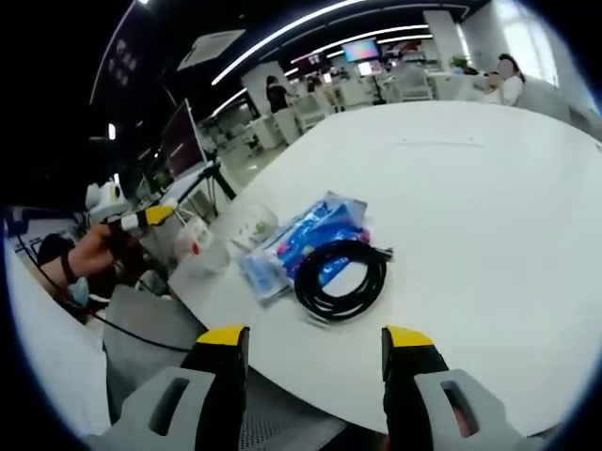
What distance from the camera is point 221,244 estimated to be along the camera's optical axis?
36.9 cm

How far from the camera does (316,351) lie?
196 mm

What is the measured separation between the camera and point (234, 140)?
14.461 feet

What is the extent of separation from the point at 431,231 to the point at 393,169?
0.645 ft

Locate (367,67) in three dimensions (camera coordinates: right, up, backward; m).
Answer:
(0.955, 2.765, -2.323)

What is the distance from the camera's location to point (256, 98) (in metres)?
4.12

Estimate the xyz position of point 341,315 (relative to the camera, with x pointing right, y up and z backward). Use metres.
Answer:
(0.036, -0.090, -0.208)

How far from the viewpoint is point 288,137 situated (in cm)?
338.2

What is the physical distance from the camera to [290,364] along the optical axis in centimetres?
19.5

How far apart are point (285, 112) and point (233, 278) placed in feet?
11.52

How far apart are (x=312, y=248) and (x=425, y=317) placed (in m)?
0.17

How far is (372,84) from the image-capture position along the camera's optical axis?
2.75 metres

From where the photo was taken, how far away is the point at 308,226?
30.7 cm

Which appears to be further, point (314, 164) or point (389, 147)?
point (314, 164)

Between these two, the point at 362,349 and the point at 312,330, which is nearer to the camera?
the point at 362,349

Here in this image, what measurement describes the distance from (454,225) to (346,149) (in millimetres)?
415
